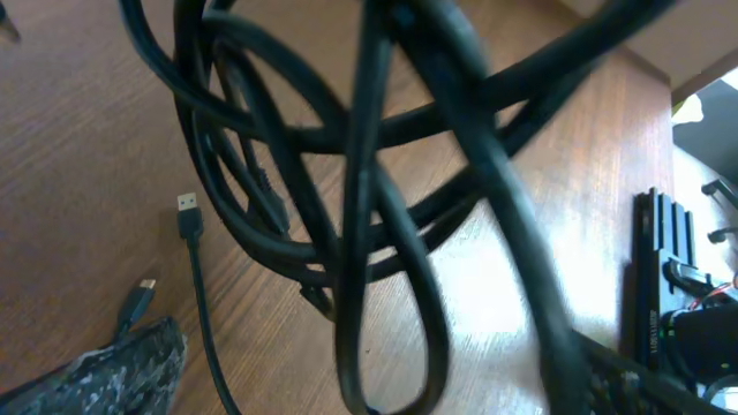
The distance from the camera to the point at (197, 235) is 265 mm.
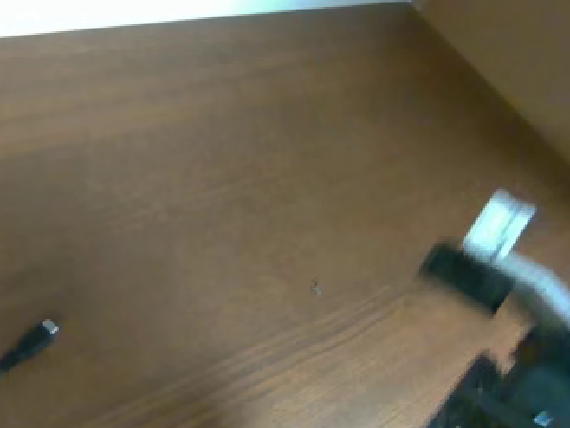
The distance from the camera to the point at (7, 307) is 379 mm.
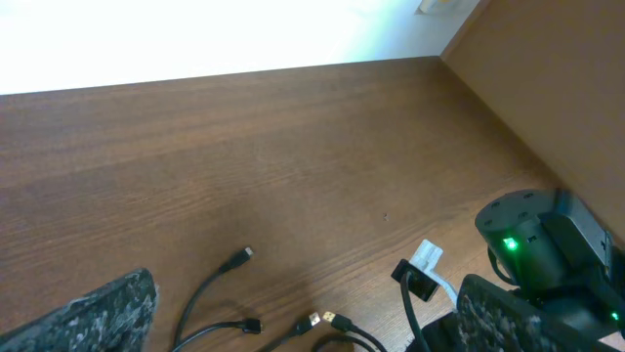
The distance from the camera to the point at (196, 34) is 493 mm.
